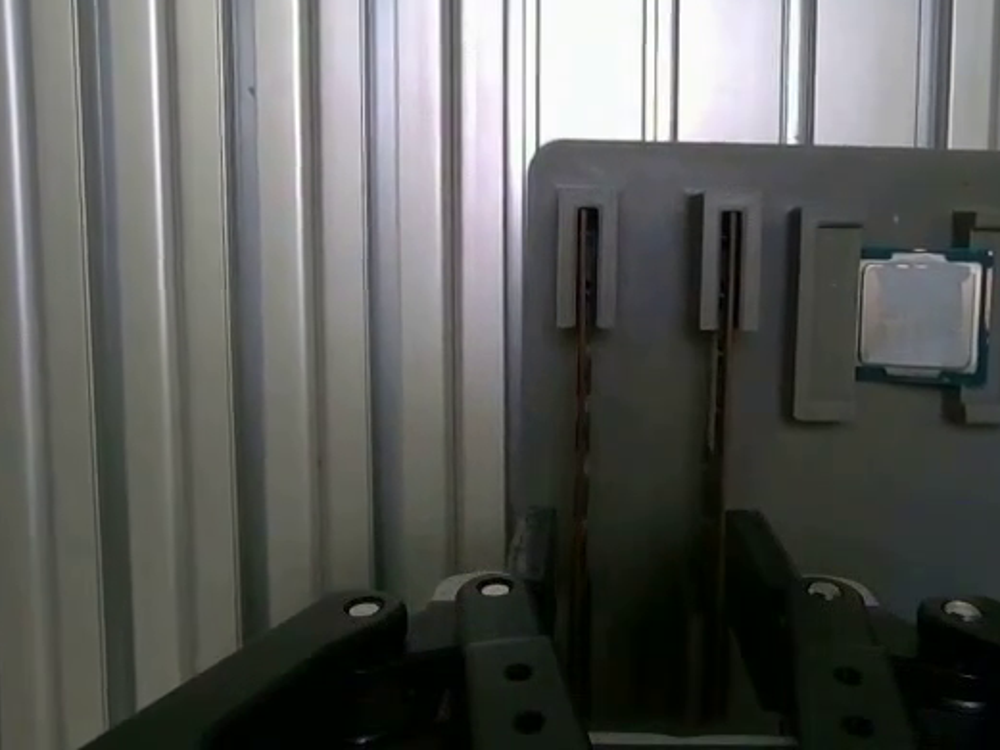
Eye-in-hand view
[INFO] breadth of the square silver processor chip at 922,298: 3.2 cm
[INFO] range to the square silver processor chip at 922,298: 20.3 cm
